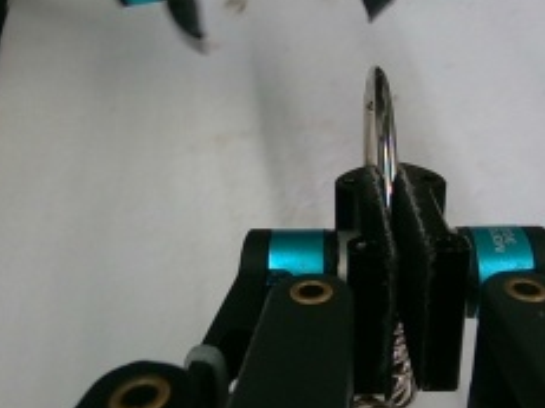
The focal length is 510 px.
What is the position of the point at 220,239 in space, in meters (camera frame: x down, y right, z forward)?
(0.019, -0.026, 0.278)

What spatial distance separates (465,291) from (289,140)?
0.247 m

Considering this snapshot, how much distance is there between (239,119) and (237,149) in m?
0.026

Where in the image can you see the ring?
[378, 126]

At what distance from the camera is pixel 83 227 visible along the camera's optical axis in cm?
28.6

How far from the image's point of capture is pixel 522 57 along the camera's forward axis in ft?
1.184

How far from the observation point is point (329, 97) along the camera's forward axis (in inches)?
13.38

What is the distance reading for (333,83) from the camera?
0.348 m

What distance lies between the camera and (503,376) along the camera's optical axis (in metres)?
0.063

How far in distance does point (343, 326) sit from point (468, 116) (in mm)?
300

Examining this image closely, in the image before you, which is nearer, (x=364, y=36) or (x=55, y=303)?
(x=55, y=303)

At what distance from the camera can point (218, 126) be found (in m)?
0.327

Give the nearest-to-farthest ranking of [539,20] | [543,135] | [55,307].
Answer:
[55,307]
[543,135]
[539,20]

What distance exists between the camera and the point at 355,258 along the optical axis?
0.080m

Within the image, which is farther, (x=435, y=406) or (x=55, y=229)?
(x=55, y=229)

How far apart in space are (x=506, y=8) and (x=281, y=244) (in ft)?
1.311

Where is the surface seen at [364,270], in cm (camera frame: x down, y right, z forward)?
(1.0, 1.5, 7.9)

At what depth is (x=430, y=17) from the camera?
15.43 inches
